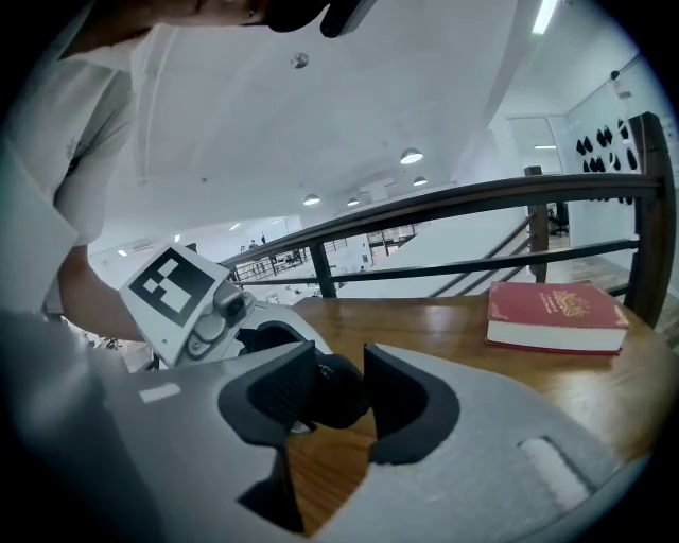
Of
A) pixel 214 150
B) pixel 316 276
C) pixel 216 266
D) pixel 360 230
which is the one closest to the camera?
pixel 216 266

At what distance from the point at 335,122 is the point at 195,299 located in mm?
3884

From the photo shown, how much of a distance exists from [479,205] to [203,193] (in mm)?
4741

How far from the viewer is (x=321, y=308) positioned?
21.51 inches

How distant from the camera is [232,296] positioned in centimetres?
12.0

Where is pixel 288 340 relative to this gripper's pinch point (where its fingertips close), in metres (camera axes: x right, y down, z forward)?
(-0.049, 0.030, 0.055)

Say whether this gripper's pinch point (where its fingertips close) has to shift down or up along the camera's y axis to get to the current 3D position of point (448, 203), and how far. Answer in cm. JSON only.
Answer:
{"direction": "up", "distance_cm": 22.0}

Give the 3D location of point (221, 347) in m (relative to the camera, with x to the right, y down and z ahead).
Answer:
(-0.100, 0.069, 0.109)

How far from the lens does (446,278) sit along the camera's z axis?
1.698m

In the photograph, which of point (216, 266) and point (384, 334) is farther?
point (384, 334)

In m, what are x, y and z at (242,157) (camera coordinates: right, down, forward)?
(-2.098, -2.339, 2.778)

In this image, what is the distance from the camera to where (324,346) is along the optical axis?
0.163m

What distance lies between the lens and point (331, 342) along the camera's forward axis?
1.150ft

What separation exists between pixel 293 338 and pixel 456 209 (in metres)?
0.481

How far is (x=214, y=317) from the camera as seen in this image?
0.370 feet

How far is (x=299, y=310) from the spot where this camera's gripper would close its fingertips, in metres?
0.499

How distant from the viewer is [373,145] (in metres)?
3.429

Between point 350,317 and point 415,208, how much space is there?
0.360 metres

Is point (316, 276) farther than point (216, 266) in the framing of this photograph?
Yes

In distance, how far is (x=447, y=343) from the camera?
24.6 centimetres

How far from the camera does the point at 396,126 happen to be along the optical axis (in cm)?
286.2

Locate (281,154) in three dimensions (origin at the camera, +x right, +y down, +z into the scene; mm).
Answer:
(-1328, -2560, 3150)

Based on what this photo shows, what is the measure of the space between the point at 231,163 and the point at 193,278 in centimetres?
413.5

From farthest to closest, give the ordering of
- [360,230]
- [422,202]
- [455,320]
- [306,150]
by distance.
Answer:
[306,150]
[360,230]
[422,202]
[455,320]

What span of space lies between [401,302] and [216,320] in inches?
17.23

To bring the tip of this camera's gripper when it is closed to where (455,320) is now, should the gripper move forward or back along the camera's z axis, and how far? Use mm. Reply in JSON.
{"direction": "forward", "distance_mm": 185}

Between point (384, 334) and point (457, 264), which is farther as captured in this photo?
point (457, 264)
